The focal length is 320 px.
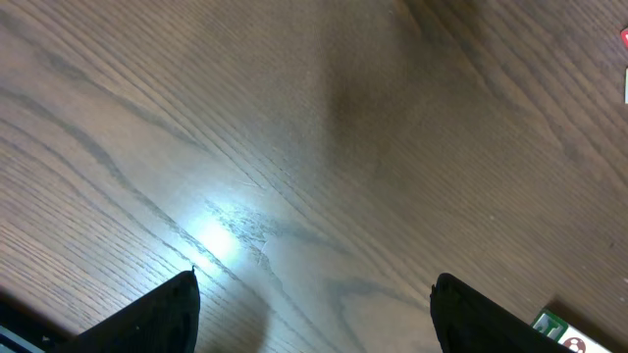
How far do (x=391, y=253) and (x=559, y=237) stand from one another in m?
0.155

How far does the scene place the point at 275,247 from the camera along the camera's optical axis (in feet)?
0.901

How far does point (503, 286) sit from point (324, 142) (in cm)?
20.9

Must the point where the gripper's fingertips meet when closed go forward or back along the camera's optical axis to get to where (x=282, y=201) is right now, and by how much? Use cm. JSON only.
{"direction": "forward", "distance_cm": 17.6}

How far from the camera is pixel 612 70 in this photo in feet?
0.894

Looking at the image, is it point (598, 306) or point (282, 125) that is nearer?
point (282, 125)

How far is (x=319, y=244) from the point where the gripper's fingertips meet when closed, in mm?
182

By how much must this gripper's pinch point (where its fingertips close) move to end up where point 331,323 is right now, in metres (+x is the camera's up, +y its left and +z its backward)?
(-0.097, -0.014, -0.189)

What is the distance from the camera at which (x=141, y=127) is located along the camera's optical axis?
0.260 metres

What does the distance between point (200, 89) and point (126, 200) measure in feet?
0.368

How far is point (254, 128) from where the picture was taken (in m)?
0.264

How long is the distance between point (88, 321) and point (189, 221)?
129 millimetres

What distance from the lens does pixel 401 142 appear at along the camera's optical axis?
0.270 metres

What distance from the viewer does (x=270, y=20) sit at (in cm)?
25.7

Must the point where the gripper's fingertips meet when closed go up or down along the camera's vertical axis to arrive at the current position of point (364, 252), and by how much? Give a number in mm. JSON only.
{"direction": "down", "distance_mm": 32}

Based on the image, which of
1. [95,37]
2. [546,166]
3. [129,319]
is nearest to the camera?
[129,319]

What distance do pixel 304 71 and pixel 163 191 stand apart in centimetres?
15.5

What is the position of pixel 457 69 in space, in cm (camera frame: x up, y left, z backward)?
(9.1, -11.9, -26.7)

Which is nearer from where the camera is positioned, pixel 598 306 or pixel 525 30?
pixel 525 30

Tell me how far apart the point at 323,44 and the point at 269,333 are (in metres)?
0.254

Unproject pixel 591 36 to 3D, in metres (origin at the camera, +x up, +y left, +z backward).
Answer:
(0.120, -0.234, -0.269)

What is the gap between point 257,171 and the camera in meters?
0.268

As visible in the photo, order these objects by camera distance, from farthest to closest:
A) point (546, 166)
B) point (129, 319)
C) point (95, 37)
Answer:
point (546, 166), point (95, 37), point (129, 319)

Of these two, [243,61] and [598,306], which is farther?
[598,306]

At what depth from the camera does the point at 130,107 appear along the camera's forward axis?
0.258m

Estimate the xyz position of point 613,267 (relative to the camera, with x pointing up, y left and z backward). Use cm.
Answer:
(-8.3, -27.3, -28.9)

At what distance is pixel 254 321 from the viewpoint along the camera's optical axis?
0.923 ft
